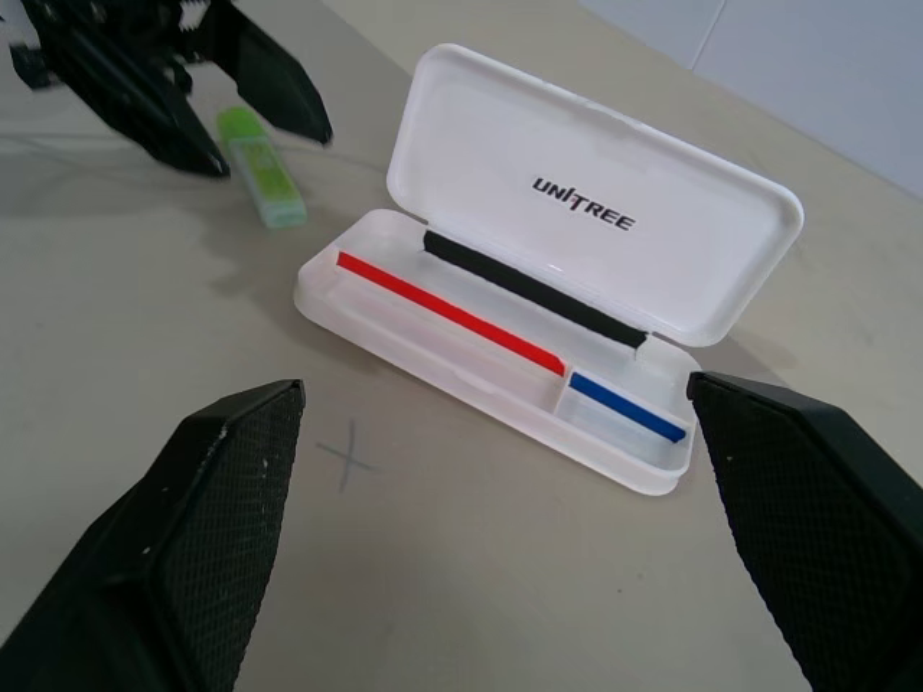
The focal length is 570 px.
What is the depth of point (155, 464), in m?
0.067
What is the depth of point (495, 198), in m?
0.316
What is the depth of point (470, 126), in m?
0.301
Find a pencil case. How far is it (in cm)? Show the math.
Pixel: (577, 287)
Endpoints: (387, 185), (716, 342)
Size in the image = sqrt((716 - 387)^2 + (342 - 185)^2) = 365 px
Real size: about 20.8 cm
Depth = focal length * real size / size in the image = 570 * 20.8 / 365 = 32.5 cm
